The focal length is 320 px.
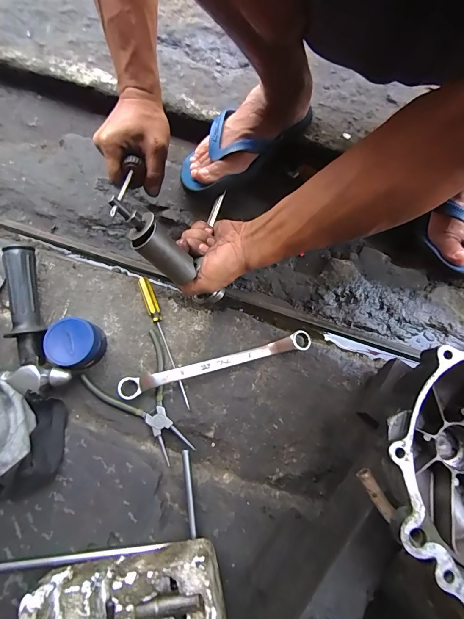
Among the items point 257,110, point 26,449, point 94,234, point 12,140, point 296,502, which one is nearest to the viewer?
point 26,449

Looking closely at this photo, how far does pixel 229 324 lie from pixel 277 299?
8.8 centimetres

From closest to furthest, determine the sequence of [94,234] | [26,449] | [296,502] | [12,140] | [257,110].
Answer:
[26,449] → [296,502] → [257,110] → [94,234] → [12,140]

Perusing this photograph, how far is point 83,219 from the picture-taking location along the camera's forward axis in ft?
1.615

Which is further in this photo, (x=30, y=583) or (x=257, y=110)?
(x=257, y=110)

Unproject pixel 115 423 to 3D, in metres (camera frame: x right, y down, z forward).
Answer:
(-0.150, 0.147, 0.408)

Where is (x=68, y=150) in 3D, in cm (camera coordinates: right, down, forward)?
(-27.1, -26.5, 52.6)

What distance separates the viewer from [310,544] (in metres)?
0.315

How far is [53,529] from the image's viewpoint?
37.1 centimetres

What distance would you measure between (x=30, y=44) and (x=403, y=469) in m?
0.830

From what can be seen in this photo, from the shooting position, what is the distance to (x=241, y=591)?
14.23 inches

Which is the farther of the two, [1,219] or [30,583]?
[1,219]

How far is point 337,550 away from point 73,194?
0.569 meters

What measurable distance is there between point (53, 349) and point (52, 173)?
0.307 meters

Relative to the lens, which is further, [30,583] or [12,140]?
[12,140]

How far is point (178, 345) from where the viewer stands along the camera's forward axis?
43.2 cm

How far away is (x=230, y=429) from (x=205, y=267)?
0.688 ft

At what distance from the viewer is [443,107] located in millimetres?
256

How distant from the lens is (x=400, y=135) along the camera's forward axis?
0.913 ft

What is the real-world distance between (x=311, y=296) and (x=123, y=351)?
280 mm

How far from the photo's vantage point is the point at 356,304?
0.464 m

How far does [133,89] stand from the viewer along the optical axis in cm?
37.3

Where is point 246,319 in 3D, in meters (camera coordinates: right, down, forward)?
(0.021, 0.015, 0.446)
